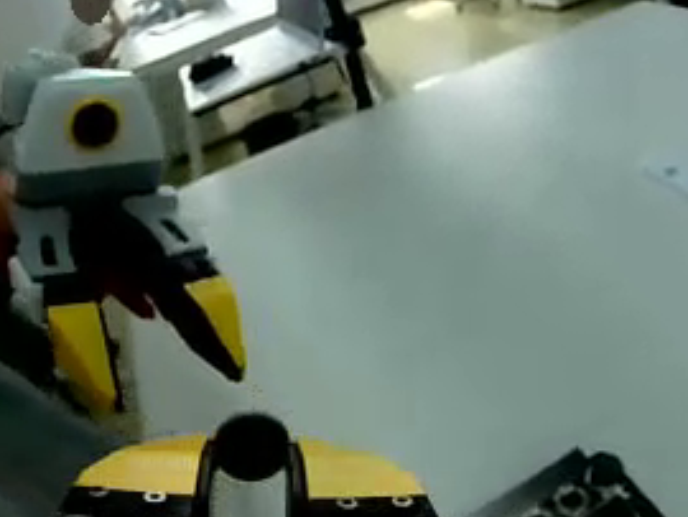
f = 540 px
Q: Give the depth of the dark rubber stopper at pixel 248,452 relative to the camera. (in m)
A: I'd say 0.121 m.
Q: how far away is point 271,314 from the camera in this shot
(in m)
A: Looks like 0.528 m.
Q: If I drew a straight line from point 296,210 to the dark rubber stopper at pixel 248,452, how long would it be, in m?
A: Straight line: 0.568 m.
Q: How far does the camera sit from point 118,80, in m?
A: Roughly 0.232 m.
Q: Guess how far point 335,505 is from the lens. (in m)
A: I'd estimate 0.088 m.
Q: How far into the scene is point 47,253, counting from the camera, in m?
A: Depth: 0.227 m.
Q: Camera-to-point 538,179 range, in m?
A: Depth: 0.599 m.
